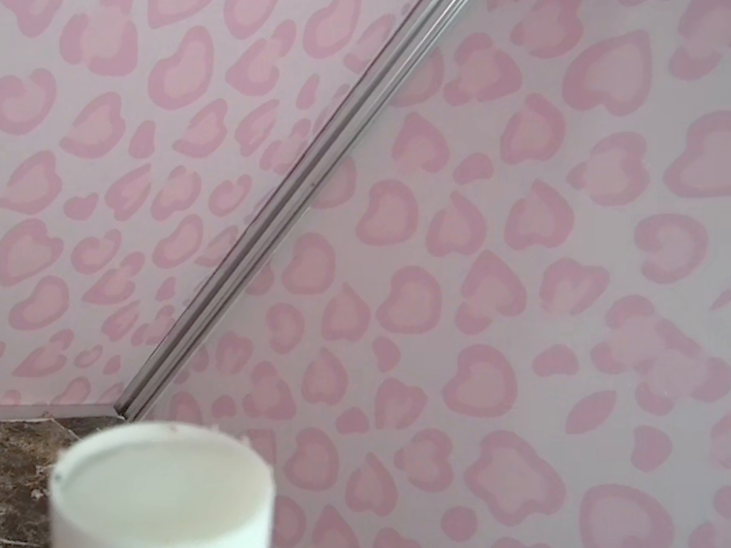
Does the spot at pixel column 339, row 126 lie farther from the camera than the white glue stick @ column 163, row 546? yes
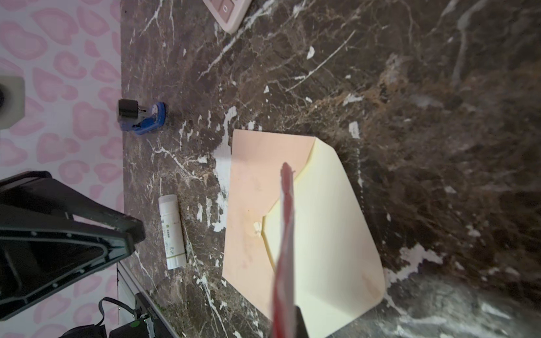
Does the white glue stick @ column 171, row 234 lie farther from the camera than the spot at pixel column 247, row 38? yes
